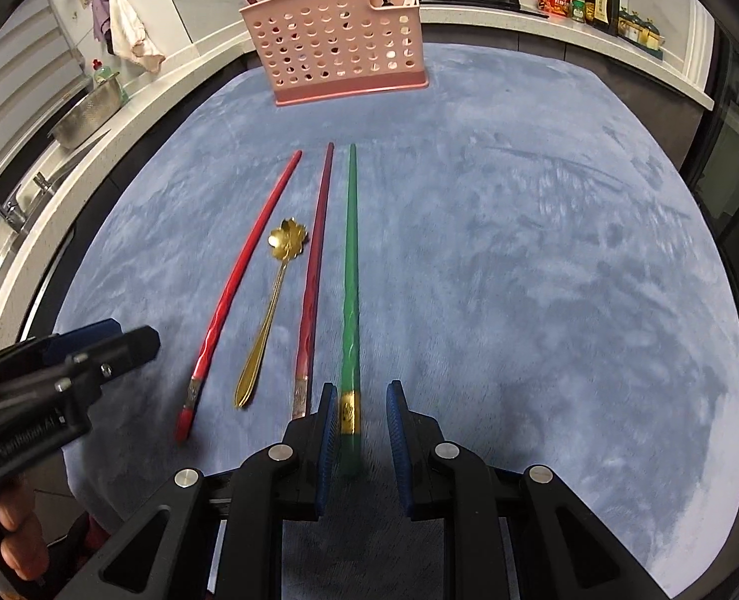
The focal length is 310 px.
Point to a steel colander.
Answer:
[83, 115]

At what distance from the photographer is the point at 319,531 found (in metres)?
0.111

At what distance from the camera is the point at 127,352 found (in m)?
0.108

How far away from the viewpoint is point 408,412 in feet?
0.322

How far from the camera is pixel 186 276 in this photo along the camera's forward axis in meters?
0.202

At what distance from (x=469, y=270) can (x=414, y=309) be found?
3.9 centimetres

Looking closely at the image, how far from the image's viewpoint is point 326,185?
21.8 centimetres

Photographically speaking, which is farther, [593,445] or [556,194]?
[556,194]

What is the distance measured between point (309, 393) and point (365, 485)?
5.2 centimetres

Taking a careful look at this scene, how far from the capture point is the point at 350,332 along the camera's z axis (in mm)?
158

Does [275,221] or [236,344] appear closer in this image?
[236,344]

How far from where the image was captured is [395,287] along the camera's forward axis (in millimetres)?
167

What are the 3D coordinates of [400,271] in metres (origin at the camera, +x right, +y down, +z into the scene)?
(0.017, -0.016, 0.172)

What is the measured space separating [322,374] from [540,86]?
414 mm

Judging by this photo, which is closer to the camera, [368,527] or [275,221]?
[368,527]

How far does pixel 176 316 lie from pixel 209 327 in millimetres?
40

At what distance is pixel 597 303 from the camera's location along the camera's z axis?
0.141 m

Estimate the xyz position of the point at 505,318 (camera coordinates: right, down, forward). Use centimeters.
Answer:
(7.0, 0.9, 14.8)
